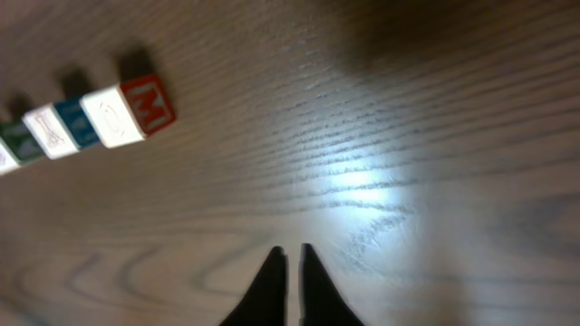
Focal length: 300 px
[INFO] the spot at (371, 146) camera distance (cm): 15.0
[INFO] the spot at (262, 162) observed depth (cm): 17.5
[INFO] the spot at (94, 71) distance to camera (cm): 18.1
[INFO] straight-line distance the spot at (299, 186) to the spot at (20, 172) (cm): 25.7
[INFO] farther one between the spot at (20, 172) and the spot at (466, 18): spot at (20, 172)
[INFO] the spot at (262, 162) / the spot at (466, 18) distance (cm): 11.9
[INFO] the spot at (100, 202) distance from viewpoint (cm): 24.2
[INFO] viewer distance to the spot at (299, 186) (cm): 17.5
